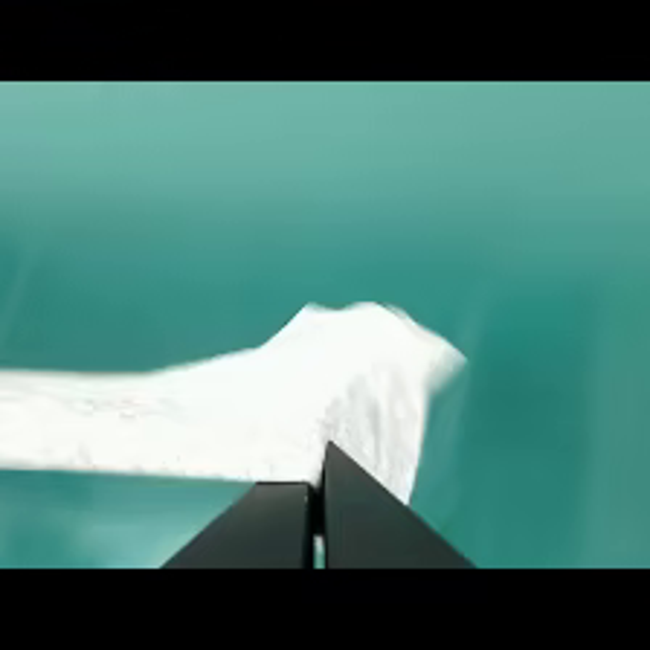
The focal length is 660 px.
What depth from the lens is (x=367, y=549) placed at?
0.108 meters

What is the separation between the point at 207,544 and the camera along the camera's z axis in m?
0.111

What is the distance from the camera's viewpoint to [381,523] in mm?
118

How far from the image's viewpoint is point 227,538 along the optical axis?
11.3 centimetres

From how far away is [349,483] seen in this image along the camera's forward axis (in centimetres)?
13.7

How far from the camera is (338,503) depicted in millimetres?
128

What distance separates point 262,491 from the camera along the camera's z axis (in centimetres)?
13.3
